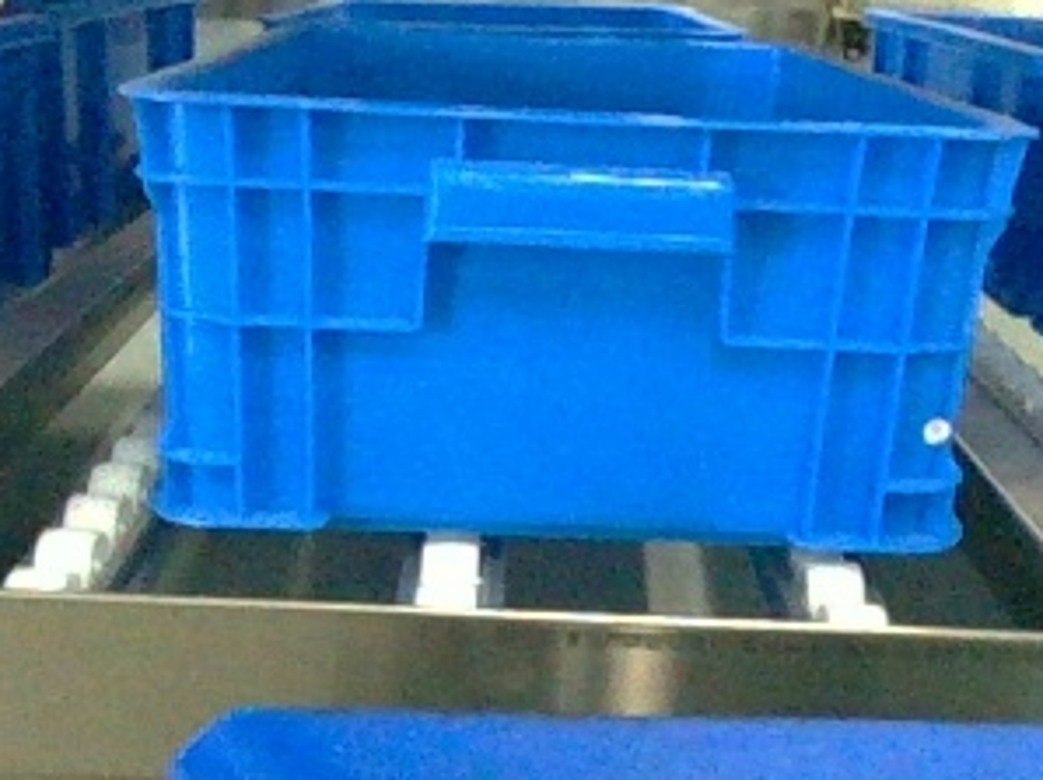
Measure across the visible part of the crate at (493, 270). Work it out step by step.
True size ≈ 28.9 cm
Endpoints: (159, 257), (981, 290)
Size in the image = √((981 - 159)² + (290 - 257)²) = 823 px
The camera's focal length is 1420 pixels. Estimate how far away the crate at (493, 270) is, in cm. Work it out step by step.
Depth = focal length · true size / size in the image = 1420 · 28.9 / 823 = 49.9 cm
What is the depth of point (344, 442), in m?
0.520
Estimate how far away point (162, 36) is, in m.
1.137
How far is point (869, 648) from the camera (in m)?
0.453
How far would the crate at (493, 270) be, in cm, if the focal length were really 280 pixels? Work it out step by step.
Depth = focal length · true size / size in the image = 280 · 28.9 / 823 = 9.8 cm
